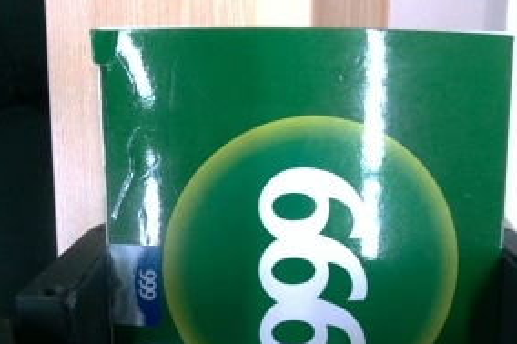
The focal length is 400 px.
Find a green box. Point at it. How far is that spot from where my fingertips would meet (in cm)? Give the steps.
Where the fingertips would meet: pixel (294, 246), depth ~ 11.2 cm
Green box: pixel (308, 141), depth ~ 7.2 cm
Forward = object depth - fingertip depth = 7.2 - 11.2 = -4.0 cm
Right of the fingertips ~ -0.1 cm
Down from the fingertips ~ -2.2 cm
Total distance = sqrt(forward**2 + right**2 + down**2) = sqrt((-4.0)**2 + (-0.1)**2 + (-2.2)**2) = 4.6 cm
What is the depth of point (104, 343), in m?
0.076
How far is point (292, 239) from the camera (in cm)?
7.4
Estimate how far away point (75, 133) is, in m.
0.238
